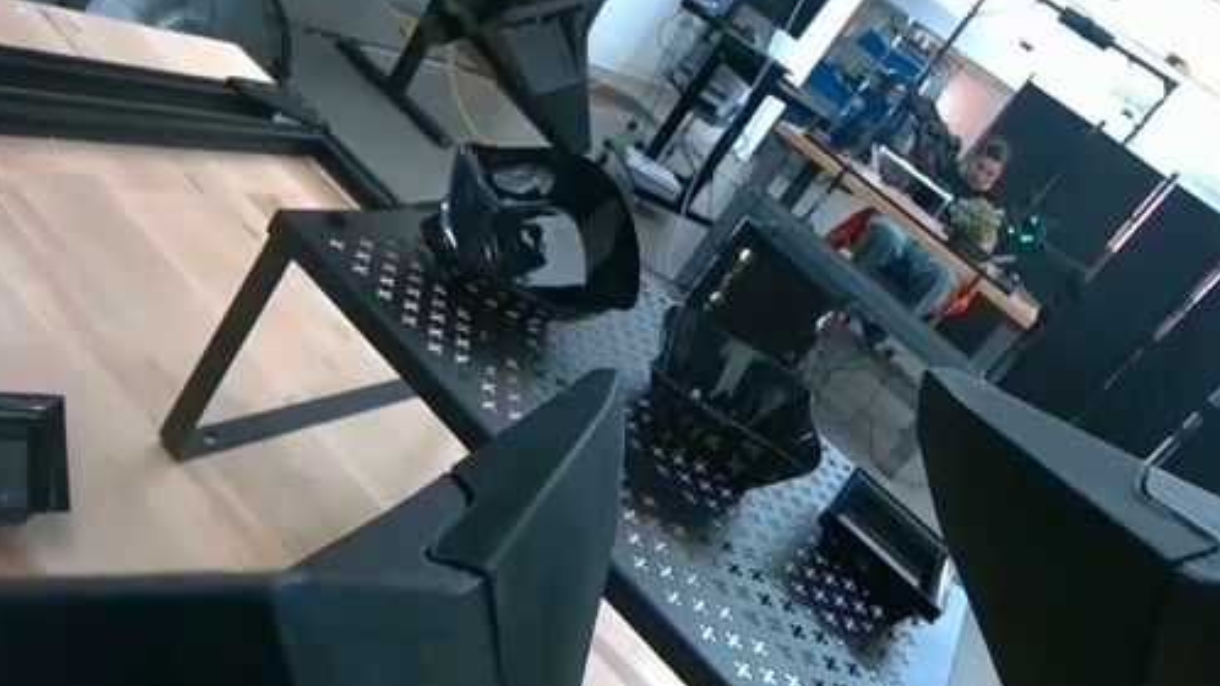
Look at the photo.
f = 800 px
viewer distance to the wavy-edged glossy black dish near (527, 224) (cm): 37
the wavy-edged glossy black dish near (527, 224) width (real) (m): 0.09
